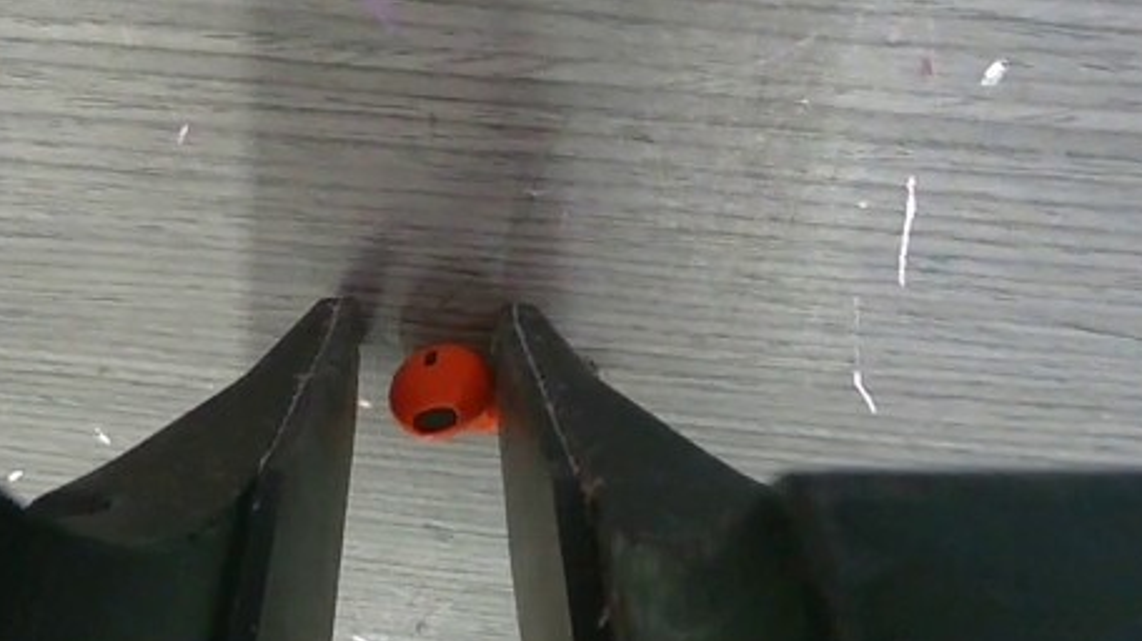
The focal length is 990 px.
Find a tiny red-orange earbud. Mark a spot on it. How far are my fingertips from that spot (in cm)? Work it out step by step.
Where the fingertips would meet: at (425, 324), depth ≈ 14.9 cm
Tiny red-orange earbud: at (444, 396), depth ≈ 14.5 cm
Forward = object depth − fingertip depth = 14.5 − 14.9 = -0.4 cm
Right of the fingertips ≈ 0.3 cm
Down from the fingertips ≈ 1.0 cm
Straight-line distance = √(forward² + right² + down²) = √((-0.4)² + 0.3² + 1.0²) = 1.1 cm
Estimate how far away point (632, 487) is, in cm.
7.8
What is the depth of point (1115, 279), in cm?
14.1
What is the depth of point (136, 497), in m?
0.075
